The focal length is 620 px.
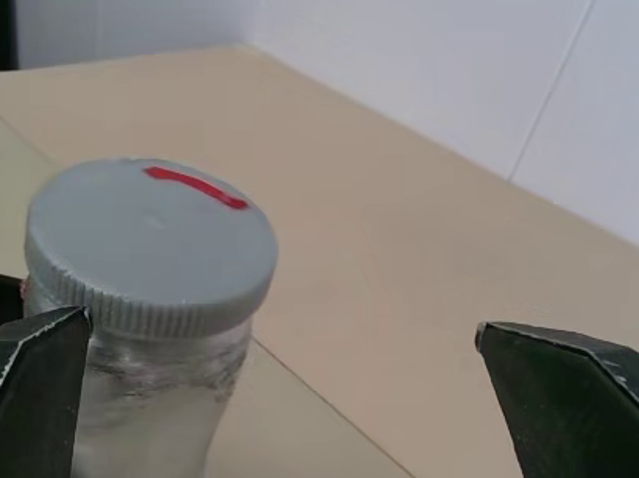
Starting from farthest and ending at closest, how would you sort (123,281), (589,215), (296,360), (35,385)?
(589,215), (296,360), (123,281), (35,385)

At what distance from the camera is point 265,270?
0.381 ft

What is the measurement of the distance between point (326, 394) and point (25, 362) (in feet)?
0.897

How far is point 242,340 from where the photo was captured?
0.121 metres

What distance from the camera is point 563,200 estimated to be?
0.658 meters

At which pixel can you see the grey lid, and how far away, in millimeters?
(153, 242), 115 millimeters

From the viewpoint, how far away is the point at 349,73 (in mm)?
765

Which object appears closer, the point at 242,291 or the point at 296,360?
the point at 242,291

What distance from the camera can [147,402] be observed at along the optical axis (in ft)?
0.376

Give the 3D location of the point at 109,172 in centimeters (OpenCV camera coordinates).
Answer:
(-5.1, -1.6, 14.4)

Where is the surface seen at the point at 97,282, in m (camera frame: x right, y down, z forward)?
(-0.039, 0.008, 0.103)

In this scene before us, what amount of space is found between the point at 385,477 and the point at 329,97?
1.857 feet

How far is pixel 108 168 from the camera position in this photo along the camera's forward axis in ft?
0.478

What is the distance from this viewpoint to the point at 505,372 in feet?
0.317

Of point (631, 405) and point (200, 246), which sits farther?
point (200, 246)

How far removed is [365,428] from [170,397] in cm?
21.6

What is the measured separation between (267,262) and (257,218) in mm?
17

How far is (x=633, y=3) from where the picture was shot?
1.885 feet
